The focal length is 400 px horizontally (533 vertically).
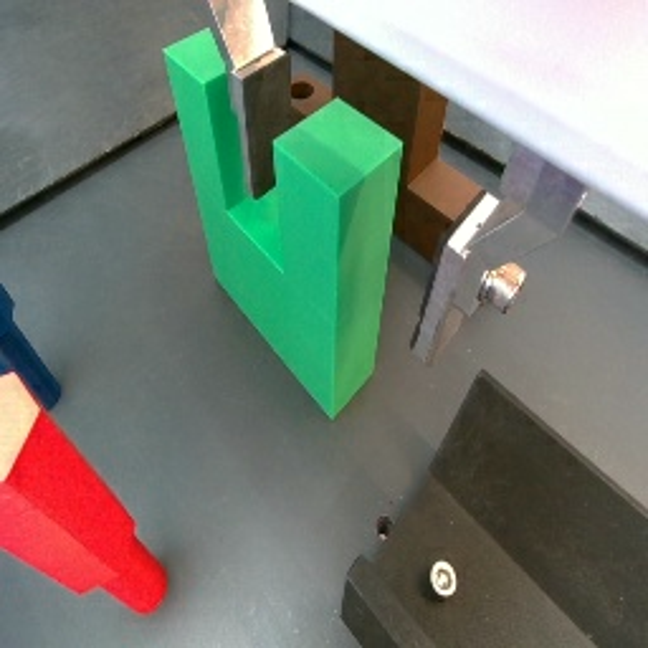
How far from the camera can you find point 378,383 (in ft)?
0.661

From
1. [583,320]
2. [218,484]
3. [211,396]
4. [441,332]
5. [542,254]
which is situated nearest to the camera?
[441,332]

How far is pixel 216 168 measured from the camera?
0.555ft

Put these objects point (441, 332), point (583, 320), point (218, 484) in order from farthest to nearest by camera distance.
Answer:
point (583, 320), point (218, 484), point (441, 332)

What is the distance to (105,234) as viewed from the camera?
10.08 inches

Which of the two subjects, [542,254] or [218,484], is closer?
[218,484]

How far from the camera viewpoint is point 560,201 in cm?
8.3

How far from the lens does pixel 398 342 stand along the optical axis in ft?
0.699

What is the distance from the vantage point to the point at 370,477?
0.586 ft

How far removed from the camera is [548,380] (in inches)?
7.92

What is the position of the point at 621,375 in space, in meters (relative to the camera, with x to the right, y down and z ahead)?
(0.157, 0.019, 0.202)

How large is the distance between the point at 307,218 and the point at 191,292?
0.404 ft

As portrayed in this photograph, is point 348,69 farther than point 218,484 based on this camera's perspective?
Yes

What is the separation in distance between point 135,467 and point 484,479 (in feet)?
0.502

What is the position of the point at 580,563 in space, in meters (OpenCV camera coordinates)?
(0.096, 0.065, 0.143)

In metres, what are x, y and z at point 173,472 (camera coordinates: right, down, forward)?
(-0.065, 0.050, 0.180)

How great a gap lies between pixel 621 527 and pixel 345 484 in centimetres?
10.1

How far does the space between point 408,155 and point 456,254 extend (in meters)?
0.123

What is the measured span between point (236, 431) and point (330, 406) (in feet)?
0.151

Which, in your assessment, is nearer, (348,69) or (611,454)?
(611,454)

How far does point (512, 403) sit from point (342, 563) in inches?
3.26

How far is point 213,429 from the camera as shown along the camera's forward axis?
190mm

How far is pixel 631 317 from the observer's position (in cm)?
22.0
